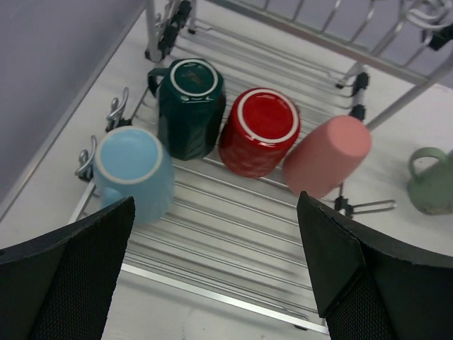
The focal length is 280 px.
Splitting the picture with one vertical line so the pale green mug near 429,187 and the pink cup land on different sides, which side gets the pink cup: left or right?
Left
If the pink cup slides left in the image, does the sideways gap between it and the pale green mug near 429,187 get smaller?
No
